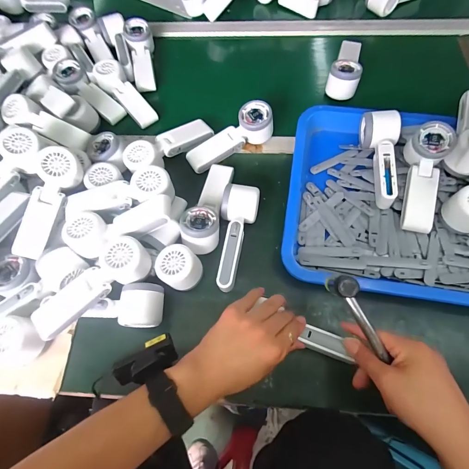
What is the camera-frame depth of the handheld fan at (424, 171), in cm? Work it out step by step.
Edge pixels: (436, 121), (406, 230)
Actual size across the view ≈ 17.4 cm
Apparent size = √((436 - 406)² + (230 - 121)²) = 113 px
Focal length ≈ 300 px
Distance = focal length × actual size / apparent size = 300 × 17.4 / 113 = 46.2 cm
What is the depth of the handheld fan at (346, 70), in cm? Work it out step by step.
Edge pixels: (355, 41), (337, 100)
Actual size across the view ≈ 12.3 cm
Apparent size = √((355 - 337)² + (100 - 41)²) = 62 px
Distance = focal length × actual size / apparent size = 300 × 12.3 / 62 = 59.5 cm
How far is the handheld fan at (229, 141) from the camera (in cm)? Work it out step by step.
Edge pixels: (196, 173), (271, 109)
Actual size across the view ≈ 17.2 cm
Apparent size = √((271 - 196)² + (173 - 109)²) = 99 px
Distance = focal length × actual size / apparent size = 300 × 17.2 / 99 = 52.1 cm
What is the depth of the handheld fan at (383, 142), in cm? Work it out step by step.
Edge pixels: (380, 111), (380, 209)
Actual size across the view ≈ 15.8 cm
Apparent size = 209 - 111 = 98 px
Distance = focal length × actual size / apparent size = 300 × 15.8 / 98 = 48.4 cm
